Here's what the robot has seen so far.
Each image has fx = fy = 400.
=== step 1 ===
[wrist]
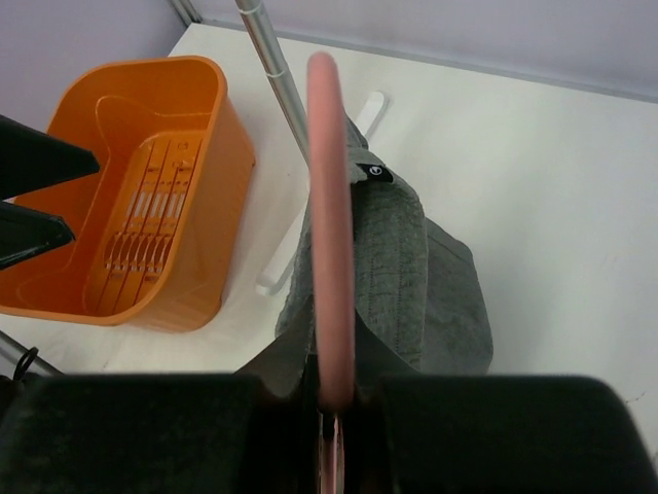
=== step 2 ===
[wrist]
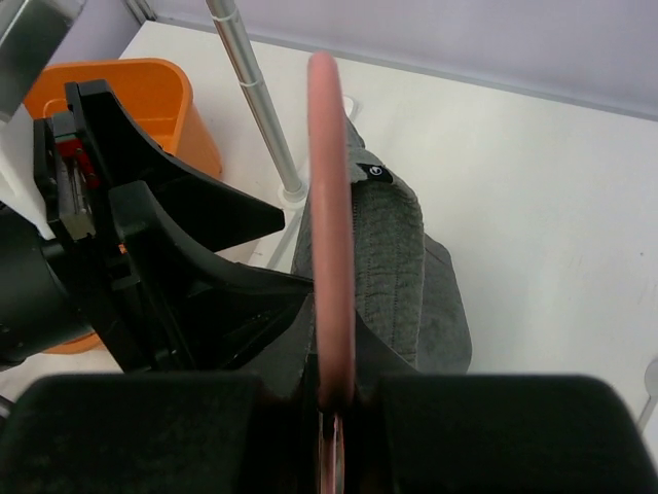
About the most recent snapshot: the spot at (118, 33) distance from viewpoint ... 810mm.
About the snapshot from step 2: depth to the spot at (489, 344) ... 497mm.
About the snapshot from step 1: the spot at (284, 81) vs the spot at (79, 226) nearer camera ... The spot at (284, 81).
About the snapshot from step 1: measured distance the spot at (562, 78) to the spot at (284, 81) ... 463mm.
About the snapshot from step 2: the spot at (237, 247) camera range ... 587mm.
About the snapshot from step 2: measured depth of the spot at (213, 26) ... 777mm.
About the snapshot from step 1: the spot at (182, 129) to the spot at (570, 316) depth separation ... 217mm.
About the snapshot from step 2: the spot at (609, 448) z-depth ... 31mm.
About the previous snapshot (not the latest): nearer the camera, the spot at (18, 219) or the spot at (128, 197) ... The spot at (18, 219).
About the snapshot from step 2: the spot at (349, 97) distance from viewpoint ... 667mm.
